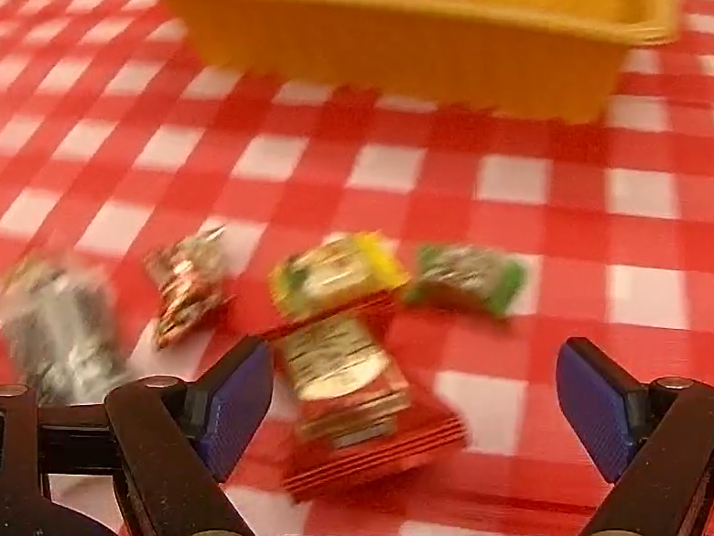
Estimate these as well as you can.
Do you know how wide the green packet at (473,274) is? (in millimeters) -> 23 mm
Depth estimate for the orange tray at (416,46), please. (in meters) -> 0.301 m
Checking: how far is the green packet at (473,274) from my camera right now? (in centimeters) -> 23.2 cm
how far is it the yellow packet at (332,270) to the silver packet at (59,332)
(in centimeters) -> 10.1 cm
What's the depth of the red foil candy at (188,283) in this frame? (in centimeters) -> 23.1 cm
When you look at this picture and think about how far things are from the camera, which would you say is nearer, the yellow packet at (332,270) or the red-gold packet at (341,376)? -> The red-gold packet
